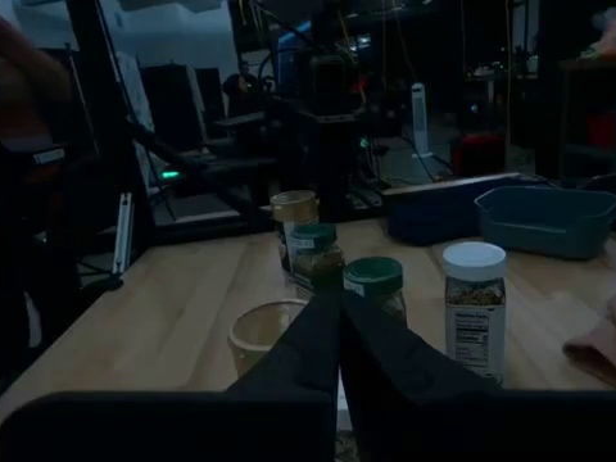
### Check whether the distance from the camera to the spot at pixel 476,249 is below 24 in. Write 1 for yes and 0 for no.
1

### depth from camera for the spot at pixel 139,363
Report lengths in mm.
426 mm

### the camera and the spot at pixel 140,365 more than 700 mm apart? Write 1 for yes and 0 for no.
0

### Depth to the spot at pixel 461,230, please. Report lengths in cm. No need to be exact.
62 cm

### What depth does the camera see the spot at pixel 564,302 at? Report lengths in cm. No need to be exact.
42 cm

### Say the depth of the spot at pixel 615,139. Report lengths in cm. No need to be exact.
289 cm

